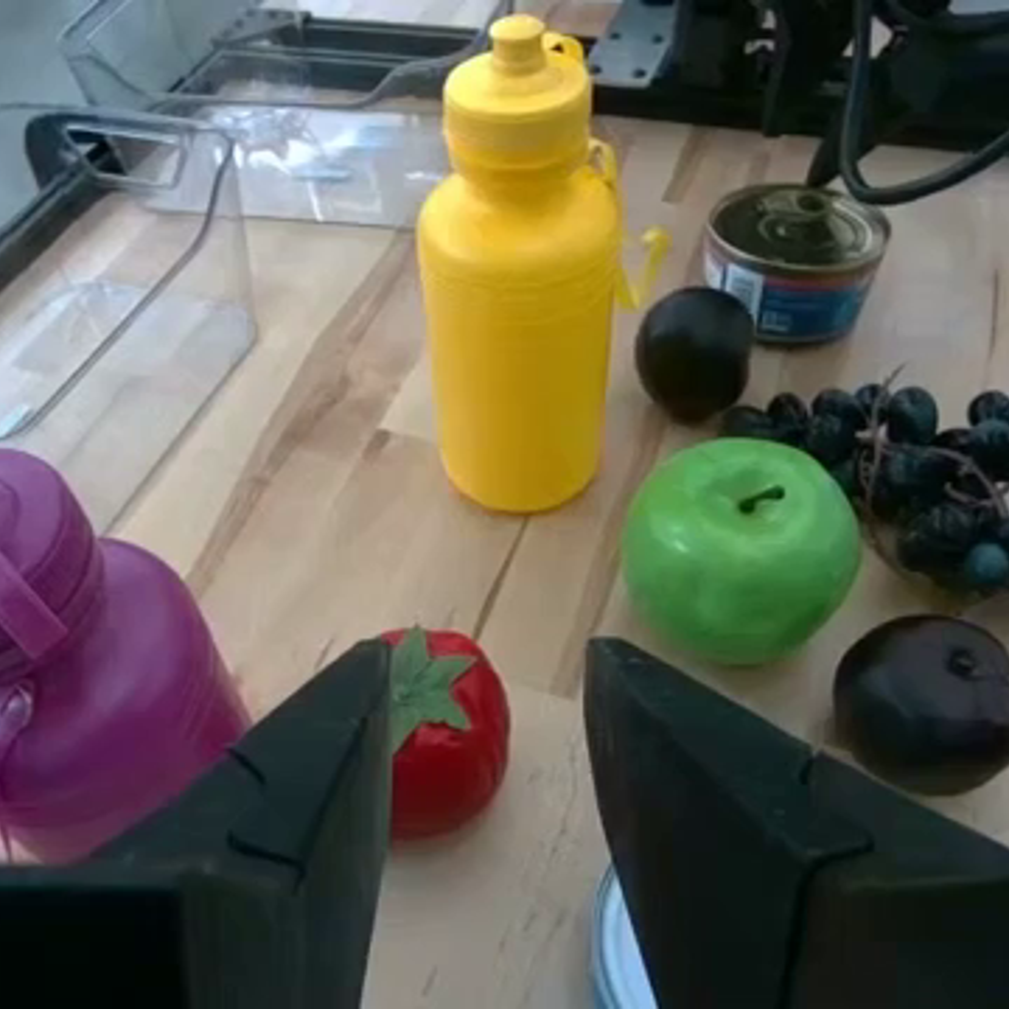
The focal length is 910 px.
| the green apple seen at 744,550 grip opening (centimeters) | 7.9 |
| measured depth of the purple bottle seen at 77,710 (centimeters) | 19.6 |
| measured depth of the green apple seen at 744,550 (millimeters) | 297 |
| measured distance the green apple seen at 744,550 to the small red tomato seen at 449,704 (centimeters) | 10.9 |
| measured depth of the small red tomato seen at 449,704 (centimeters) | 27.9 |
